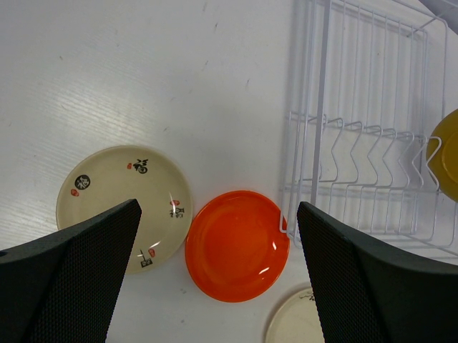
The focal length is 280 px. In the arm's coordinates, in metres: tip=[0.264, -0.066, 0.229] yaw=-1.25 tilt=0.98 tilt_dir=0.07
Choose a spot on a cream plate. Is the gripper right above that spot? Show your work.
Cream plate: at (118, 174)
Spot straight below the gripper: (163, 194)
Error right in the image ≈ -0.053 m
Error up in the image ≈ 0.023 m
Image right, in the arm's axes = (cos(yaw), sin(yaw)) = (cos(-1.25), sin(-1.25)) = (0.315, -0.949)
Image up, in the arm's axes = (-sin(yaw), cos(yaw)) = (0.949, 0.315)
Move = error right × image right + error up × image up = -0.053 × (0.315, -0.949) + 0.023 × (0.949, 0.315) = (0.005, 0.058) m
Target = tip + move = (0.264, -0.066) + (0.005, 0.058) = (0.269, -0.008) m
Distance to move = √(0.005² + 0.058²) = 0.058 m
Lined up (within 0.02 m)? 0.058 ≥ 0.02, so no
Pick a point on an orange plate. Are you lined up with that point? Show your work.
Orange plate: at (237, 249)
Spot straight below the gripper: (163, 194)
Error right in the image ≈ 0.102 m
Error up in the image ≈ -0.075 m
Image right, in the arm's axes = (cos(yaw), sin(yaw)) = (cos(-1.25), sin(-1.25)) = (0.315, -0.949)
Image up, in the arm's axes = (-sin(yaw), cos(yaw)) = (0.949, 0.315)
Move = error right × image right + error up × image up = 0.102 × (0.315, -0.949) + (-0.075) × (0.949, 0.315) = (-0.039, -0.120) m
Target = tip + move = (0.264, -0.066) + (-0.039, -0.120) = (0.225, -0.186) m
Distance to move = √((-0.039)² + (-0.120)²) = 0.126 m
Lined up (within 0.02 m)? 0.126 ≥ 0.02, so no
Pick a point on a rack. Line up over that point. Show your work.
Rack: at (368, 89)
Spot straight below the gripper: (163, 194)
Error right in the image ≈ 0.328 m
Error up in the image ≈ 0.176 m
Image right, in the arm's axes = (cos(yaw), sin(yaw)) = (cos(-1.25), sin(-1.25)) = (0.315, -0.949)
Image up, in the arm's axes = (-sin(yaw), cos(yaw)) = (0.949, 0.315)
Move = error right × image right + error up × image up = 0.328 × (0.315, -0.949) + 0.176 × (0.949, 0.315) = (0.270, -0.256) m
Target = tip + move = (0.264, -0.066) + (0.270, -0.256) = (0.534, -0.322) m
Distance to move = √(0.270² + (-0.256)²) = 0.372 m
Already lined up (within 0.02 m)? 0.372 ≥ 0.02, so no
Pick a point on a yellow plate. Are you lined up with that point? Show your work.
Yellow plate: at (444, 162)
Spot straight below the gripper: (163, 194)
Error right in the image ≈ 0.384 m
Error up in the image ≈ 0.050 m
Image right, in the arm's axes = (cos(yaw), sin(yaw)) = (cos(-1.25), sin(-1.25)) = (0.315, -0.949)
Image up, in the arm's axes = (-sin(yaw), cos(yaw)) = (0.949, 0.315)
Move = error right × image right + error up × image up = 0.384 × (0.315, -0.949) + 0.050 × (0.949, 0.315) = (0.168, -0.349) m
Target = tip + move = (0.264, -0.066) + (0.168, -0.349) = (0.432, -0.415) m
Distance to move = √(0.168² + (-0.349)²) = 0.387 m
Lined up (within 0.02 m)? 0.387 ≥ 0.02, so no
